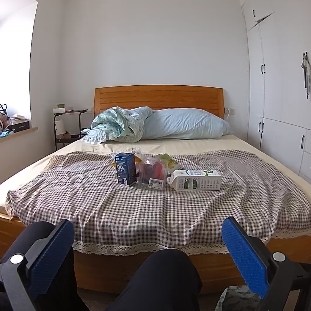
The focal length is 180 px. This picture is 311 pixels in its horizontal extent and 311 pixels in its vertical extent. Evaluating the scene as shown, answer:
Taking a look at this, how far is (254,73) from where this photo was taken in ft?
6.878

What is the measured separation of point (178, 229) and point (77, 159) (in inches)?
31.64

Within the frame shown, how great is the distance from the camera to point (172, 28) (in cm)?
211.2

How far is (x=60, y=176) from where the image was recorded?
2.746ft

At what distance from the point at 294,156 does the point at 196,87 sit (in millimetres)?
1485

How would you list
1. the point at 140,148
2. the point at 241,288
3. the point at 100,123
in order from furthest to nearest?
the point at 100,123, the point at 140,148, the point at 241,288

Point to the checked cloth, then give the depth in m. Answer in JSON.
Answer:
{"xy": [120, 208], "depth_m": 0.592}

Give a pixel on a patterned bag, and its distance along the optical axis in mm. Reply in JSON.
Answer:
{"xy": [236, 309], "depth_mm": 476}

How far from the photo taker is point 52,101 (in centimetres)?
215.6

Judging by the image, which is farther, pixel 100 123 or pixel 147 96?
pixel 147 96

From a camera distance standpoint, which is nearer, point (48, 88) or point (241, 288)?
point (241, 288)

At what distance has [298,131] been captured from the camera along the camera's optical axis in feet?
4.297

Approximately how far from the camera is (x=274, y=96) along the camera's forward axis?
1689 mm

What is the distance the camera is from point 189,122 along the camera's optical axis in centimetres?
174.0

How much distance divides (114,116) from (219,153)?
0.927 metres

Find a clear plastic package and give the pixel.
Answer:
[153,174]

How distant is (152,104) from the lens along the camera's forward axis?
2302mm

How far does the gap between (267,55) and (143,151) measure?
74.78 inches

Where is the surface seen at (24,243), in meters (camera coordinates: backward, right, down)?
(-0.292, -0.290, 0.191)

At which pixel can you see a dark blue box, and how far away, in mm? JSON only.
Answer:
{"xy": [124, 169], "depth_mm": 739}

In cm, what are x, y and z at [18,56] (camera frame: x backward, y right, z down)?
(-152.6, -164.3, -125.7)
